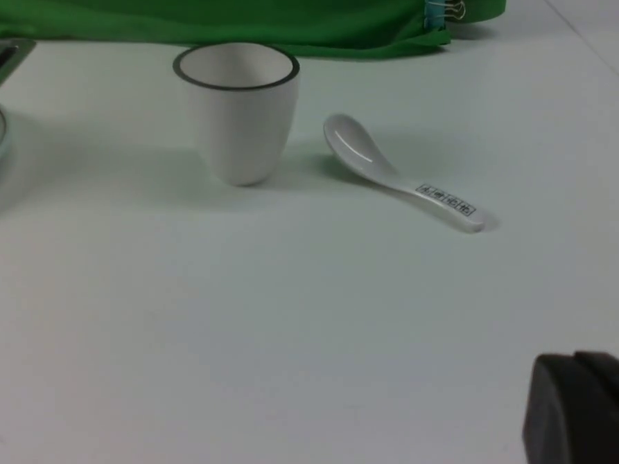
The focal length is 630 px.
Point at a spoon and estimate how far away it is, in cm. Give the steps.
Location: (355, 149)
Edge pixels: (324, 124), (472, 231)
Size in the image = √((472 - 324)² + (231 - 124)²) = 183 px
Actual size ≈ 12.7 cm
Depth = focal length × actual size / size in the image = 630 × 12.7 / 183 = 43.7 cm
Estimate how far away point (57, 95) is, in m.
0.51
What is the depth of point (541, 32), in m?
0.70
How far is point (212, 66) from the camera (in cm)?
41.4
